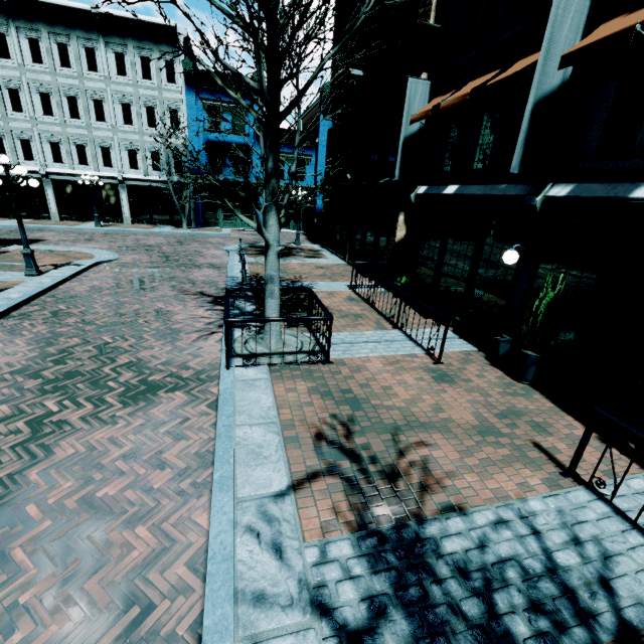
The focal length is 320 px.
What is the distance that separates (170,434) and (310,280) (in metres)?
9.26

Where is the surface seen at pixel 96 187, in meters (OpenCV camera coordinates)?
(-18.26, -10.86, 26.03)

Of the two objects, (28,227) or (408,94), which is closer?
(408,94)

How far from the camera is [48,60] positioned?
21.5 metres

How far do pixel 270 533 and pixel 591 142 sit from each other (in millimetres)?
8211

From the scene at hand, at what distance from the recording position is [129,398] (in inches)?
210

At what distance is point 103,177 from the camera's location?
24531 mm

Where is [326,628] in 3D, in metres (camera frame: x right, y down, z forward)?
(0.04, 2.44, 2.57)

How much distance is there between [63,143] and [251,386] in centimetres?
2851

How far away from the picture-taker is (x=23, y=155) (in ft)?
75.9

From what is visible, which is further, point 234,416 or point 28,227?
point 28,227

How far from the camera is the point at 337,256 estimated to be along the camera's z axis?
2008 centimetres

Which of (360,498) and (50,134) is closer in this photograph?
(360,498)

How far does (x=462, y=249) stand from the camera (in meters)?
9.42

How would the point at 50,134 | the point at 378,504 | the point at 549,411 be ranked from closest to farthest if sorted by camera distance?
the point at 378,504 → the point at 549,411 → the point at 50,134

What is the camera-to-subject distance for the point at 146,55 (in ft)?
74.7

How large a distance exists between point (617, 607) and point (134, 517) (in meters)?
4.68

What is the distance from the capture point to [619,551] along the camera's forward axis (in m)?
3.32

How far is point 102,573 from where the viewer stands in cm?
295

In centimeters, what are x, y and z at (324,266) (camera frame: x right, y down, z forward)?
(12, -277, 1595)

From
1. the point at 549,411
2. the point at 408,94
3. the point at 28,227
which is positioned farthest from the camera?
the point at 28,227

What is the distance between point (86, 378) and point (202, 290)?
19.2 ft

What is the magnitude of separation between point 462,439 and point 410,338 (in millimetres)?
3607
